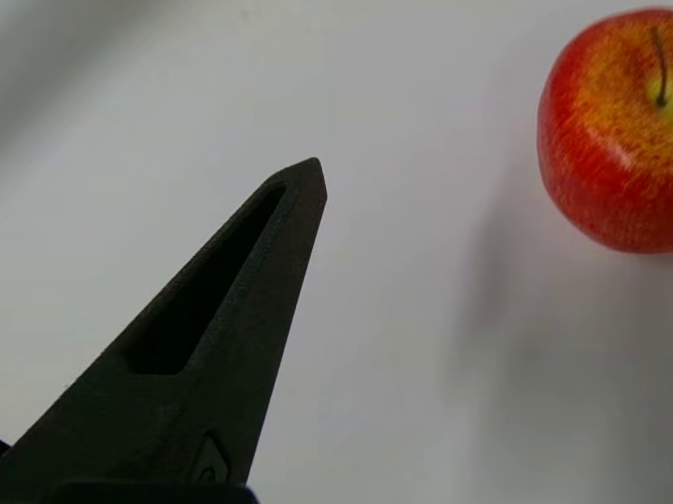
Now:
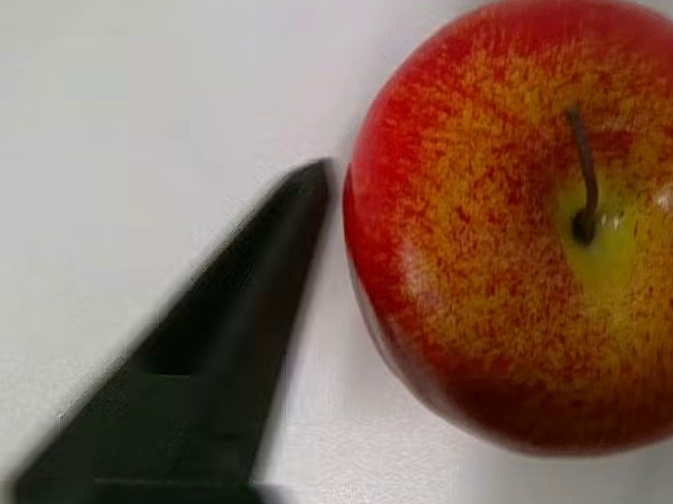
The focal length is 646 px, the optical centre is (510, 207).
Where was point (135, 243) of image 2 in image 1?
[378, 202]
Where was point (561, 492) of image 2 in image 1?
[652, 375]
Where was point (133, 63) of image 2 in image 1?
[386, 111]
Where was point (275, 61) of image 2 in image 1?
[469, 112]
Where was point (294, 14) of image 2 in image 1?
[481, 88]
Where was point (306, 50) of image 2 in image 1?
[487, 106]
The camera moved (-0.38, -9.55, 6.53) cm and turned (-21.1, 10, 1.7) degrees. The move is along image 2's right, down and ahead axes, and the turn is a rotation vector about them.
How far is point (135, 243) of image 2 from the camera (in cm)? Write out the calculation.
Match in image 1: (378, 202)
Lens distortion: small
Corrected for the turn = (378, 202) rotated by (21.1, -10, -1.7) degrees = (234, -50)
Disparity in y = -50 - 243 = -293 px
Pixels from centre = -50 - 207 = -257 px
Depth = (focal length * move down - pixels from centre * move ahead) / disparity = (646 * (-9.55) - (-257) * 6.53) / (-293) = (-6169.3 - (-1678.21)) / (-293) = -4491.09 / (-293) = 15.3 cm
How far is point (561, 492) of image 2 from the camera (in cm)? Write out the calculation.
Match in image 1: (652, 375)
Lens distortion: small
Corrected for the turn = (652, 375) rotated by (21.1, -10, -1.7) degrees = (535, 129)
Disparity in y = 129 - 492 = -363 px
Pixels from centre = 129 - 207 = -78 px
Depth = (focal length * move down - pixels from centre * move ahead) / disparity = (646 * (-9.55) - (-78) * 6.53) / (-363) = (-6169.3 - (-509.34)) / (-363) = -5659.96 / (-363) = 15.6 cm
